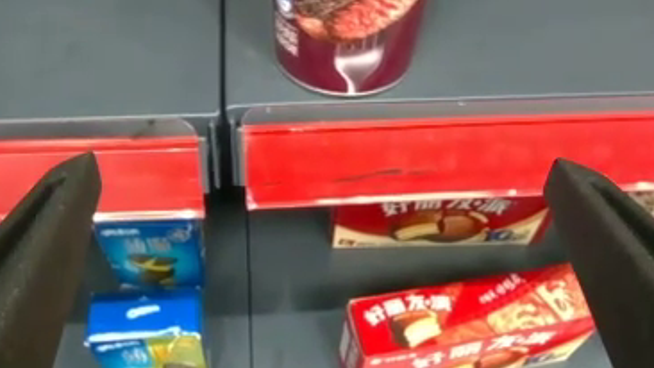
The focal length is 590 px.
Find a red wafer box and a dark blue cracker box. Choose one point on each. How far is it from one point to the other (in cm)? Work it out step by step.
Red wafer box: at (444, 334), depth ≈ 49.3 cm
Dark blue cracker box: at (147, 334), depth ≈ 47.0 cm
Offset in the image plane ≈ 24.5 cm
Depth offset = 49.3 - 47.0 = 2.3 cm
Distance = sqrt(offset in the image plane^2 + depth offset^2) = sqrt(24.5^2 + 2.3^2) = 24.6 cm
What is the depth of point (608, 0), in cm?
29.1
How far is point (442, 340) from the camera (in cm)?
49.1
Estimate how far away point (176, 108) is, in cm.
25.7
